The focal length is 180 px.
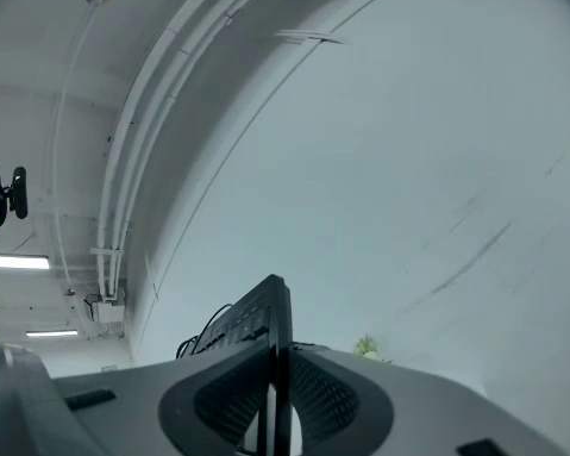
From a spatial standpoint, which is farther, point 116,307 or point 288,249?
point 116,307

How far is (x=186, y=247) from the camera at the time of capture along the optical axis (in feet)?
4.238

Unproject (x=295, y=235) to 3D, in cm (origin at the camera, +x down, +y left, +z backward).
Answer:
(2.7, -4.2, -69.6)

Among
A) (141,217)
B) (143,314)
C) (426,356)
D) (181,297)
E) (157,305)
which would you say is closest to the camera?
(426,356)

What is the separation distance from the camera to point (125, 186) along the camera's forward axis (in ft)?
4.381

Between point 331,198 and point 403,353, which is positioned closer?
point 403,353

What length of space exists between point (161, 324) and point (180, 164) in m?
1.755

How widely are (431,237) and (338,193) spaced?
1.061 feet

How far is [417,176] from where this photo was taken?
472mm

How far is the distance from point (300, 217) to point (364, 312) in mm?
406

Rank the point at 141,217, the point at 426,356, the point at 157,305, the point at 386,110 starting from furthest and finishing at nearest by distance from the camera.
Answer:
the point at 141,217
the point at 157,305
the point at 386,110
the point at 426,356

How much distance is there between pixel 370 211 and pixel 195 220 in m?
1.153

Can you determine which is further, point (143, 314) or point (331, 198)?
point (143, 314)

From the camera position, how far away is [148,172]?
2.546 m

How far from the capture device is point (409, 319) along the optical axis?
41.4 centimetres

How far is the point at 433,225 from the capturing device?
1.399 feet

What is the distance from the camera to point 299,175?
73.1cm

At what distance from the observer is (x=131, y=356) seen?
346.3 cm

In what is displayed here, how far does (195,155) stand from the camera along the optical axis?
4.783 feet

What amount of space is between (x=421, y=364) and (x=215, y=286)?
40.05 inches

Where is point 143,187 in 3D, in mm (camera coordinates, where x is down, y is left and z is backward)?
(-781, 2460, -2660)

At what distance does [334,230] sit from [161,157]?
270.1 cm

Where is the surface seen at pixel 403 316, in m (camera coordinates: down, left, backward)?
(0.242, -0.346, -0.426)
